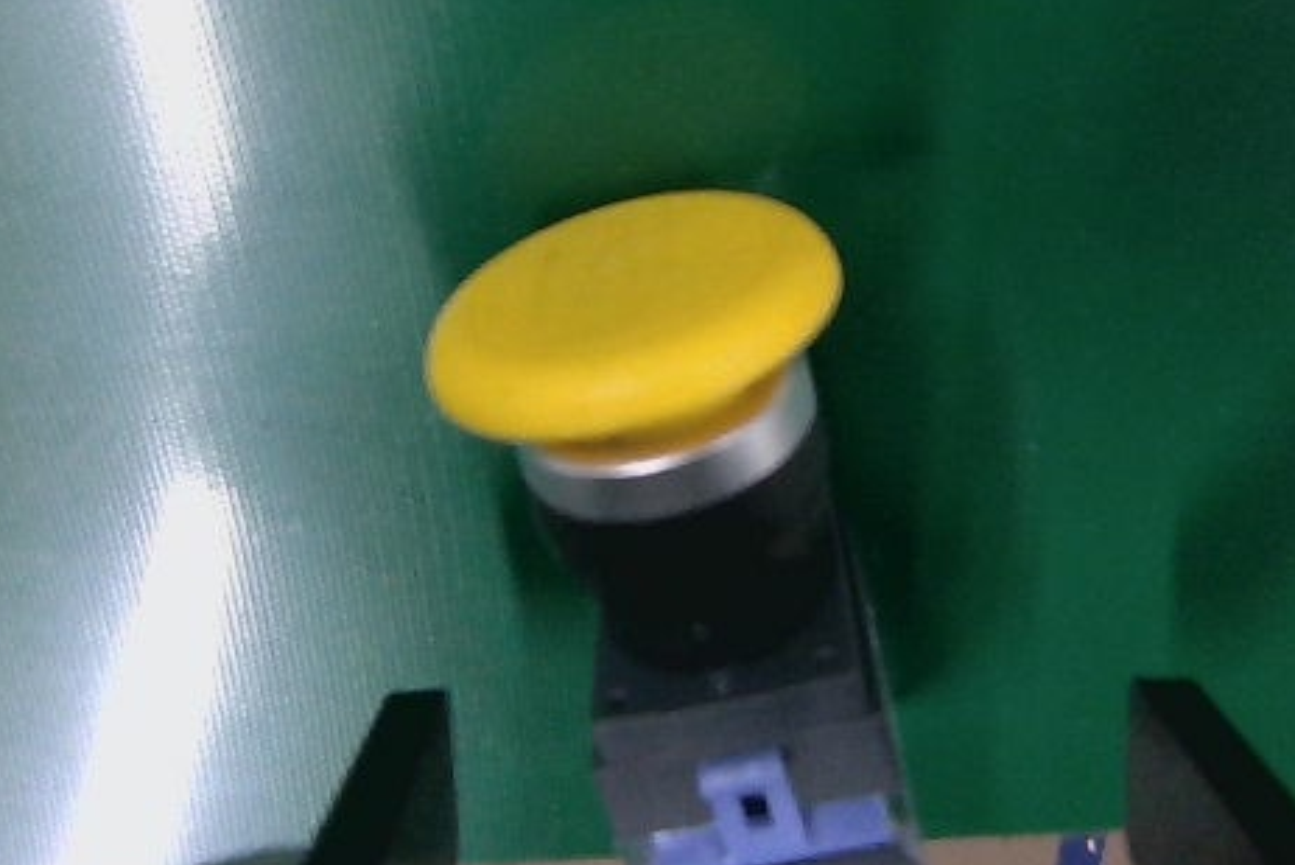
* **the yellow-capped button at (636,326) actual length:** 37 millimetres
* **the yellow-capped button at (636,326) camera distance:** 114 millimetres
